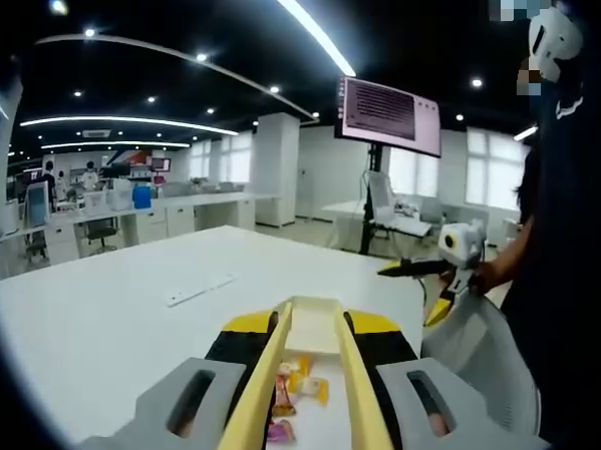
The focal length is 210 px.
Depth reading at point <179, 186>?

3.53 m

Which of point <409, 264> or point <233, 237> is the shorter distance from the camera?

point <409, 264>

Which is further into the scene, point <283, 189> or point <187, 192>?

point <283, 189>

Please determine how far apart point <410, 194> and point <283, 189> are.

2.81 m

